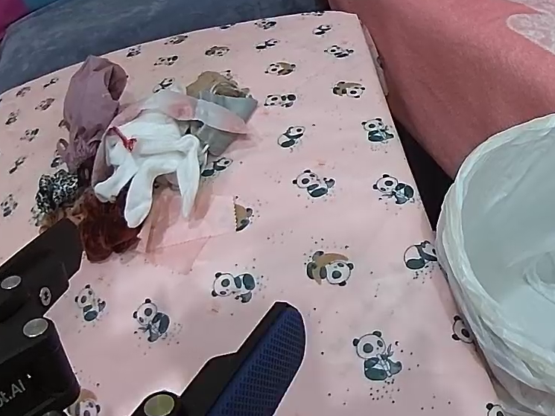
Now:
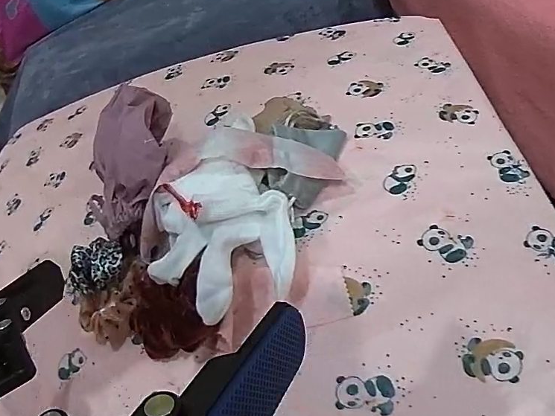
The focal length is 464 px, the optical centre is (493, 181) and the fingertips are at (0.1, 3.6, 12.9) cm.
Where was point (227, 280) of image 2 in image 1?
[148, 196]
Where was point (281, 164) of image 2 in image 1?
[199, 118]
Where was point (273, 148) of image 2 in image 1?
[196, 106]
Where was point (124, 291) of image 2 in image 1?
[75, 208]
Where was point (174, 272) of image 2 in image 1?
[113, 191]
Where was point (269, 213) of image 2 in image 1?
[186, 153]
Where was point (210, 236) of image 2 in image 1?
[140, 165]
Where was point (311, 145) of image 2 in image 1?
[227, 108]
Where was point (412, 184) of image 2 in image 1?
[299, 141]
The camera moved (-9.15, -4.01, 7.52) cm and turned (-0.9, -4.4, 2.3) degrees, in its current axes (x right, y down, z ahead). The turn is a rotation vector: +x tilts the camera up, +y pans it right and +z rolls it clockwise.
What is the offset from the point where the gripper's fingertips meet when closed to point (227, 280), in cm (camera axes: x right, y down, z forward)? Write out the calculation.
Same point in image 1: (148, 196)
Lens distortion: too large to triangulate
Depth by eye ≈ 23.4 cm
Right of the camera ≈ -15.6 cm
Down from the camera ≈ 5.8 cm
Offset = (right, down, depth) - fingertips = (-15.6, 5.8, 23.4) - (0.1, 3.6, 12.9) = (-15.7, 2.2, 10.5) cm
Between the fingers? no
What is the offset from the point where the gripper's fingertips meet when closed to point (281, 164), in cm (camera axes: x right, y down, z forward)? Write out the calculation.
Same point in image 1: (199, 118)
Lens distortion: too large to triangulate
Depth by eye ≈ 29.8 cm
Right of the camera ≈ -14.8 cm
Down from the camera ≈ -1.1 cm
Offset = (right, down, depth) - fingertips = (-14.8, -1.1, 29.8) - (0.1, 3.6, 12.9) = (-14.9, -4.7, 16.9) cm
Between the fingers? no
